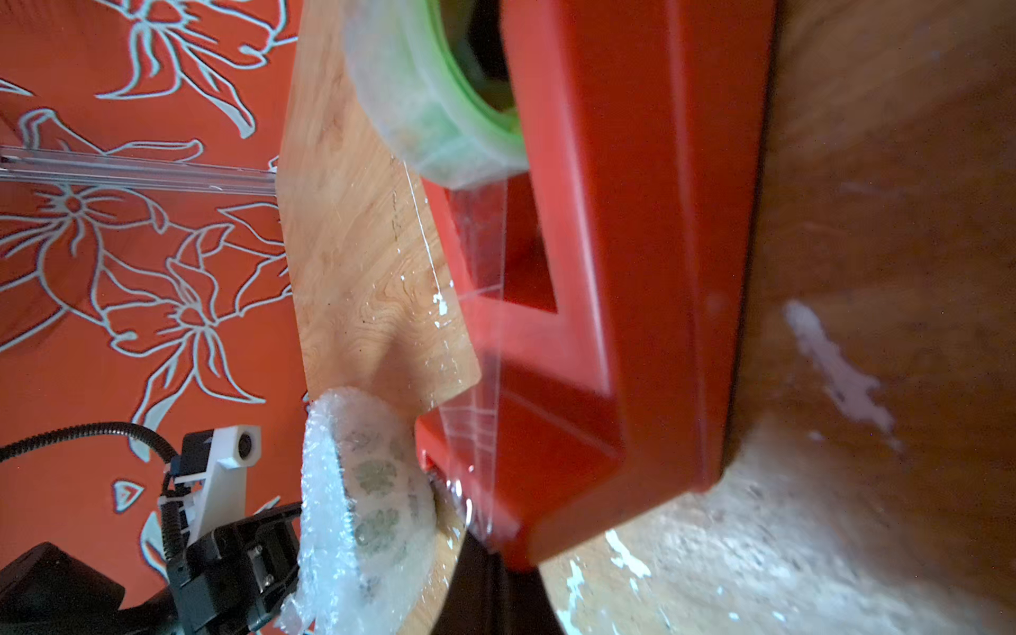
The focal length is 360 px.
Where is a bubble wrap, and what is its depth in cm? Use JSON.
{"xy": [368, 521], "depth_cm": 19.5}
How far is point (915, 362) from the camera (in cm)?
6.7
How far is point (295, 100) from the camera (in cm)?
48.5
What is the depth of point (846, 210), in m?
0.072
